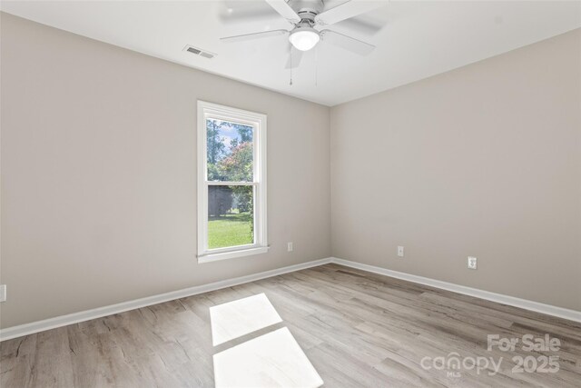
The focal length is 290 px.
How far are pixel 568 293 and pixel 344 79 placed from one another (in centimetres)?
312

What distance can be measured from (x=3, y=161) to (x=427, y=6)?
11.5ft

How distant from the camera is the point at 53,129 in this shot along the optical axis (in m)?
2.52

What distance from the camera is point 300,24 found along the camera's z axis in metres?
2.18

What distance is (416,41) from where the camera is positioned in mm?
2760

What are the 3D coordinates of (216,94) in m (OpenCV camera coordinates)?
(-0.89, -1.20, 3.54)

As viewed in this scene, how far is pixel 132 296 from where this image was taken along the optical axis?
2912 mm

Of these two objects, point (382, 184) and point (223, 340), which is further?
point (382, 184)

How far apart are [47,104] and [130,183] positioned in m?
0.90

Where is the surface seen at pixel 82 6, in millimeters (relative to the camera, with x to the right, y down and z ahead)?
(-1604, -1439, 2262)

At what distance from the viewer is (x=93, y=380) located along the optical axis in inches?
71.1

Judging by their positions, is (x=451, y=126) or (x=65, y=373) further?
(x=451, y=126)

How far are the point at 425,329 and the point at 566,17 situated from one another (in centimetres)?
280

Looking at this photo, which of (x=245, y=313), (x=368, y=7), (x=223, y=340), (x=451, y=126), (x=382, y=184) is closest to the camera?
(x=368, y=7)

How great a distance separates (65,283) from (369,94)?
13.6 ft

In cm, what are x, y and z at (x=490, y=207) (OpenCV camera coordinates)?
(211, 14, 309)

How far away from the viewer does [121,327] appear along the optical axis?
2.50 meters

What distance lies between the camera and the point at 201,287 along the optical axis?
11.1 feet

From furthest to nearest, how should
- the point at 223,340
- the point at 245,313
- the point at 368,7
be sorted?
the point at 245,313, the point at 223,340, the point at 368,7

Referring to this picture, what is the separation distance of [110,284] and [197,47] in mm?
2419

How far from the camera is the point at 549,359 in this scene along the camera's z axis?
6.56 ft

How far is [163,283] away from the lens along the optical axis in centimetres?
312

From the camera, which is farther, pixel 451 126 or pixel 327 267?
pixel 327 267
